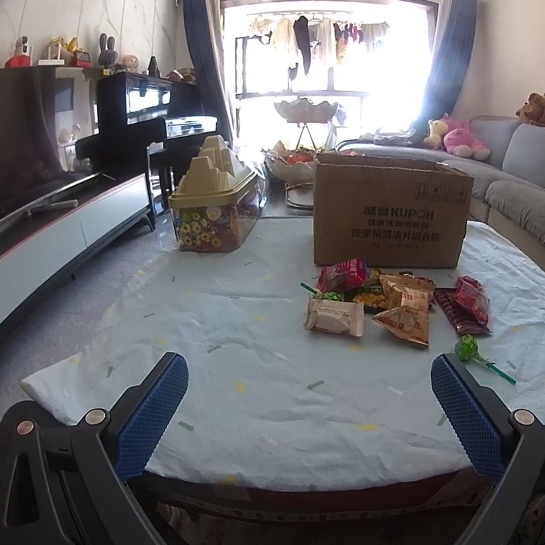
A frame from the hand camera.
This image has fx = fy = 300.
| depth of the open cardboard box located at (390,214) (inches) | 15.4 |
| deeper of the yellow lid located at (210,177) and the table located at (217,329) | yellow lid |
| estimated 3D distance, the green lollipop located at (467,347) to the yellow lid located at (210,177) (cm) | 42.9 |
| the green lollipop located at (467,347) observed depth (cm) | 25.3 |
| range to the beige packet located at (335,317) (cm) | 29.7 |
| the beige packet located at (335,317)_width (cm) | 3.5 |
